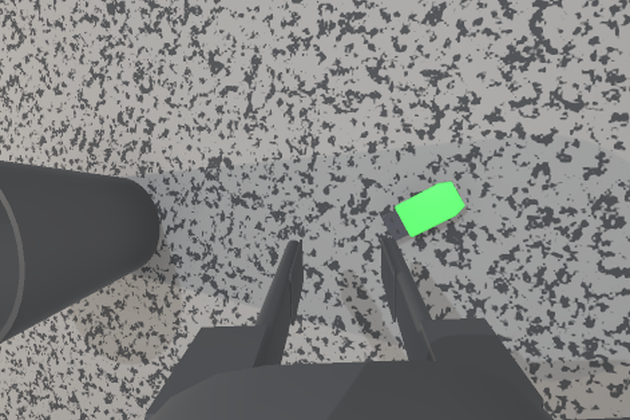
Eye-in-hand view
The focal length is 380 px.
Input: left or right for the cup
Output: left
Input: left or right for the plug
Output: right
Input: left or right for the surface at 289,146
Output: left
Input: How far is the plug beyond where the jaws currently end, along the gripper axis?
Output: 1.1 in
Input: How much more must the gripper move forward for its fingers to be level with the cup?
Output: 0.5 in
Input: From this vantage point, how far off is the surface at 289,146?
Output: 8.4 in
